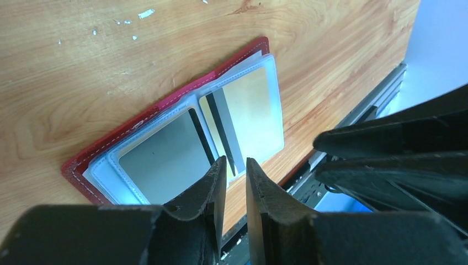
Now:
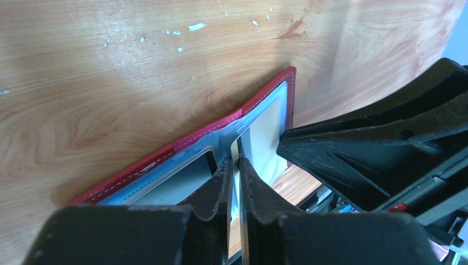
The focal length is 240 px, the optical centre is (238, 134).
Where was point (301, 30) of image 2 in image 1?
[255, 2]
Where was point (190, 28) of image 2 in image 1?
[140, 15]
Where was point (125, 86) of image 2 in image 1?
[88, 79]
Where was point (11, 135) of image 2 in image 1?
out of view
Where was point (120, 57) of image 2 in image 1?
[76, 52]
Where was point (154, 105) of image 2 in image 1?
[120, 93]
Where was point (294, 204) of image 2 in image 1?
[285, 173]
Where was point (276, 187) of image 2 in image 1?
[262, 158]
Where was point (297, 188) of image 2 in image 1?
[285, 157]
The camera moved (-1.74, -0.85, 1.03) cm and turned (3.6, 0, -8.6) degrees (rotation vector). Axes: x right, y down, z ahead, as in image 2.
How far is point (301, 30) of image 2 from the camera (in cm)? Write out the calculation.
In image 1: (255, 2)
Lens distortion: small
With the camera's turn undone = (255, 2) rotated by (-3.6, 0, 8.6) degrees = (272, 25)
Shift in x = 272 - 301 = -29 px
Pixels from centre = 272 - 238 = 34 px
Depth = (focal length × move right - pixels from centre × move ahead) / shift = (240 × (-1.74) - 34 × 1.03) / (-29) = (-417.6 - 35.02) / (-29) = -452.62 / (-29) = 15.6 cm
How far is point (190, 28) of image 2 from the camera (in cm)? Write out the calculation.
In image 1: (140, 15)
Lens distortion: small
With the camera's turn undone = (140, 15) rotated by (-3.6, 0, 8.6) degrees = (160, 20)
Shift in x = 160 - 190 = -30 px
Pixels from centre = 160 - 238 = -78 px
Depth = (focal length × move right - pixels from centre × move ahead) / shift = (240 × (-1.74) - (-78) × 1.03) / (-30) = (-417.6 - (-80.34)) / (-30) = -337.26 / (-30) = 11.2 cm
